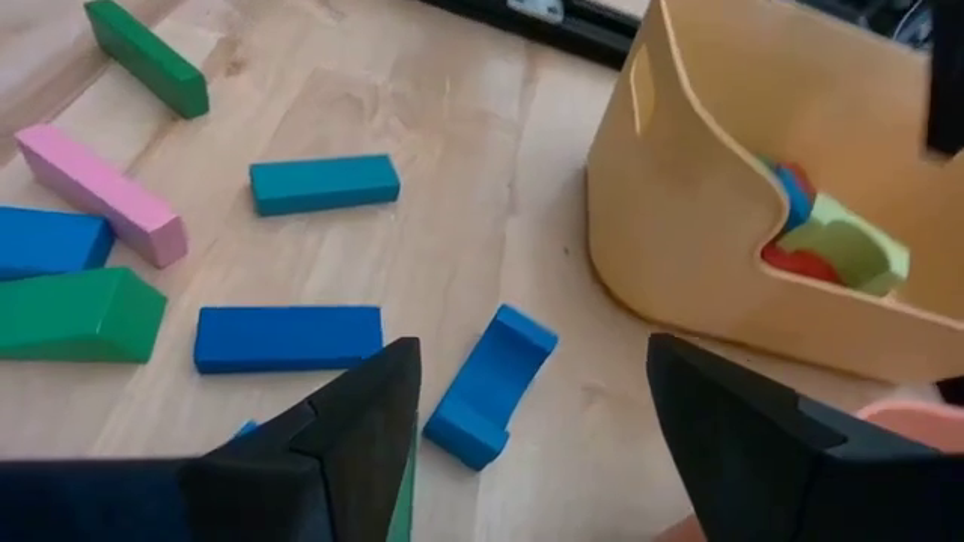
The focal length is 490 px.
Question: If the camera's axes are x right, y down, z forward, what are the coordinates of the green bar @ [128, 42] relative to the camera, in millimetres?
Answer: (-185, -118, 250)

